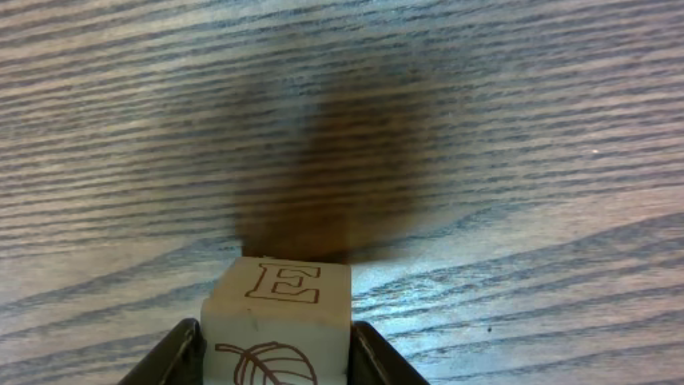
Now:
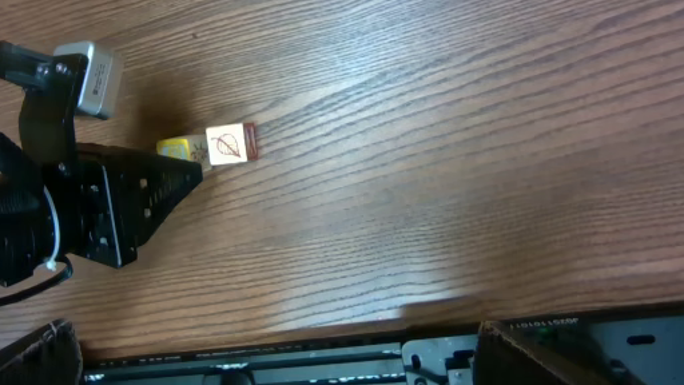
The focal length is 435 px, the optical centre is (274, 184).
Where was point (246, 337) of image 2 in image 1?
out of view
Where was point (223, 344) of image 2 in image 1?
out of view
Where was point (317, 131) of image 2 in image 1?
[597, 314]
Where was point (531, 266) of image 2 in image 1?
out of view
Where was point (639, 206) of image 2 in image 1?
out of view
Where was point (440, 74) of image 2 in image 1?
out of view
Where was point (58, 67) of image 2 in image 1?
moved
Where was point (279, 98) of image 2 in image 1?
[488, 203]
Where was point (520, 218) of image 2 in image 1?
out of view
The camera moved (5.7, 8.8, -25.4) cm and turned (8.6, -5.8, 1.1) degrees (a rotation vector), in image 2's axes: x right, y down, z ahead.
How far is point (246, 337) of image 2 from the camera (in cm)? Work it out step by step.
Same point in image 1: out of view, so can't triangulate
Estimated depth ≈ 38.9 cm
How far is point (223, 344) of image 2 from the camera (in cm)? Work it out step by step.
Same point in image 1: out of view, so can't triangulate
Estimated depth ≈ 39.6 cm
